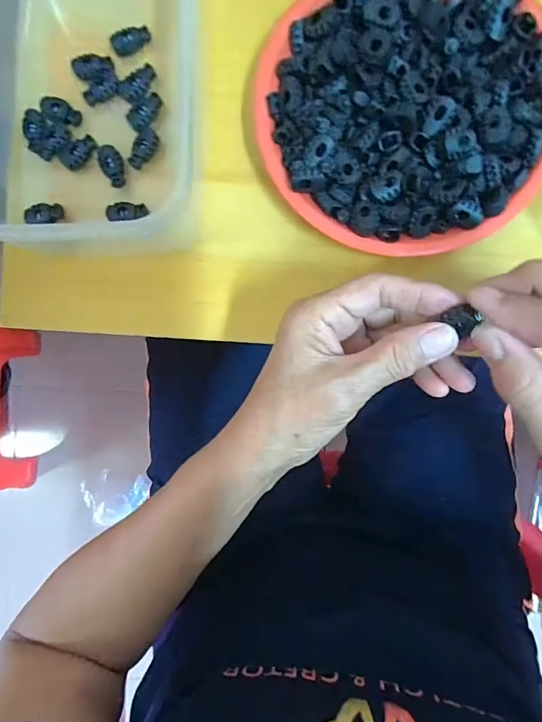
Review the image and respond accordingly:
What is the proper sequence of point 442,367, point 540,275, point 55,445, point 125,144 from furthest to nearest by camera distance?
point 55,445 → point 125,144 → point 442,367 → point 540,275

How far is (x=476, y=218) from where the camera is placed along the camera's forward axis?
0.251m

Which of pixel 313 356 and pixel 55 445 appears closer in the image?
pixel 313 356

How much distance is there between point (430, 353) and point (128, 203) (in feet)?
0.764

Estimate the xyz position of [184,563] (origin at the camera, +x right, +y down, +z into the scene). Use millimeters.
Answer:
(-56, 131, 257)

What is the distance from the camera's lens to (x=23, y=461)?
82.5 cm

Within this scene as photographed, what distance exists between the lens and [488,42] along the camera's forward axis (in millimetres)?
256

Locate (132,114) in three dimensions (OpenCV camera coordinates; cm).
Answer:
(-10.0, -17.7, 28.7)

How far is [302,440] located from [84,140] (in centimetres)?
26.5

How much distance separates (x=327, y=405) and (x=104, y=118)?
0.265 metres

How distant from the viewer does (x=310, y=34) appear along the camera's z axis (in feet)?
0.847

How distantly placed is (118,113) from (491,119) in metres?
0.250

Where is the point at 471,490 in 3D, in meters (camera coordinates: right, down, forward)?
(0.199, 0.128, 0.394)

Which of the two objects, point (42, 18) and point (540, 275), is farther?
point (42, 18)

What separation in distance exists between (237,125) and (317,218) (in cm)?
9.9

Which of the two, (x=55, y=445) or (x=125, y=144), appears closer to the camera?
(x=125, y=144)

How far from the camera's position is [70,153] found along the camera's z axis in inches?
11.36

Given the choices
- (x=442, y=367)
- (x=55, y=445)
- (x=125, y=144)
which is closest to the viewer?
(x=442, y=367)

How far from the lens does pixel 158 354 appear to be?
43.6cm

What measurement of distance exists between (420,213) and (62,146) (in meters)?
0.256

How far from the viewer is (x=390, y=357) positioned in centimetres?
19.5

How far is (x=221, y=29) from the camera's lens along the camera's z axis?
0.292 meters

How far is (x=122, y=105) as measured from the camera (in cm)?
28.8
